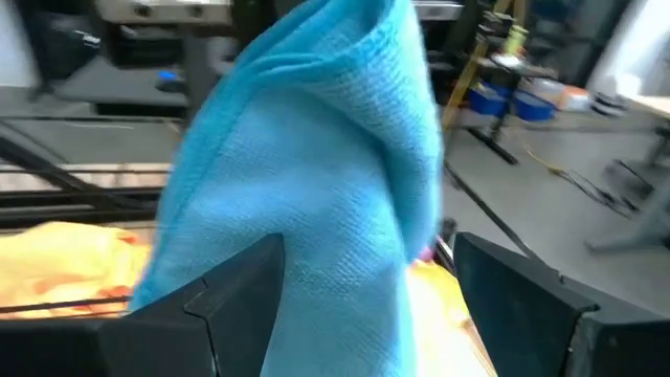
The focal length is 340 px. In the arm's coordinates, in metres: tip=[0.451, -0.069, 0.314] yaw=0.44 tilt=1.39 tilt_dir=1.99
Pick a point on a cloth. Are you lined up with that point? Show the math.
Cloth: pixel (68, 262)
Spot straight below the gripper: (373, 247)
Error right in the picture ≈ -0.247 m
Error up in the picture ≈ 0.153 m (measured parallel to the ground, though from here the point appears below the landing spot)
Picture right, in the arm's axes = (cos(yaw), sin(yaw)) = (cos(0.44), sin(0.44)) = (0.905, 0.426)
Picture up, in the arm's axes = (-sin(yaw), cos(yaw)) = (-0.426, 0.905)
Move = error right × picture right + error up × picture up = -0.247 × (0.905, 0.426) + 0.153 × (-0.426, 0.905) = (-0.289, 0.033) m
New position = tip + move = (0.451, -0.069) + (-0.289, 0.033) = (0.162, -0.036) m
Distance to move = √((-0.289)² + 0.033²) = 0.291 m
Lined up (within 0.02 m)? 0.291 ≥ 0.02, so no
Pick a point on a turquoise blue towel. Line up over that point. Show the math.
Turquoise blue towel: pixel (310, 158)
Spot straight below the gripper: (373, 247)
Error right in the picture ≈ -0.024 m
Error up in the picture ≈ 0.013 m
Picture right, in the arm's axes = (cos(yaw), sin(yaw)) = (cos(0.44), sin(0.44)) = (0.905, 0.426)
Picture up, in the arm's axes = (-sin(yaw), cos(yaw)) = (-0.426, 0.905)
Move = error right × picture right + error up × picture up = -0.024 × (0.905, 0.426) + 0.013 × (-0.426, 0.905) = (-0.027, 0.002) m
New position = tip + move = (0.451, -0.069) + (-0.027, 0.002) = (0.424, -0.067) m
Distance to move = √((-0.027)² + 0.002²) = 0.027 m
Lined up to begin with (within 0.02 m)? 0.027 ≥ 0.02, so no
